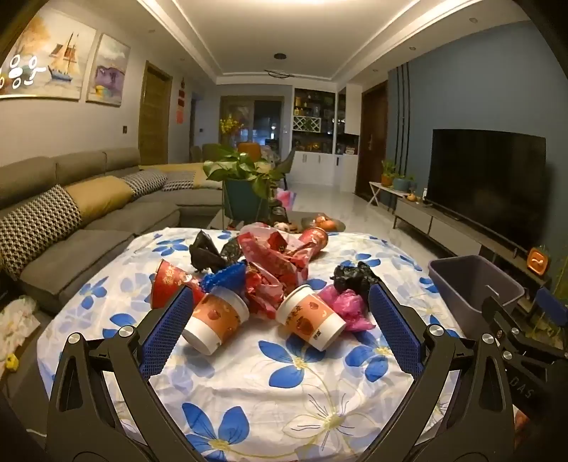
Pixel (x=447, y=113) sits 1.6 m from the camera.
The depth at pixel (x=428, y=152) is 2.1 m.
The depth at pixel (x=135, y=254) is 0.4 m.
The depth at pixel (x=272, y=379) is 0.2 m.
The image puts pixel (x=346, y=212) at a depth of 3.0 m.
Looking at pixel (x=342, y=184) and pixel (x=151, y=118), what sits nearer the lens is pixel (x=151, y=118).
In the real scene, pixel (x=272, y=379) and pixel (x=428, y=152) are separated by 2.9 m, point to point.
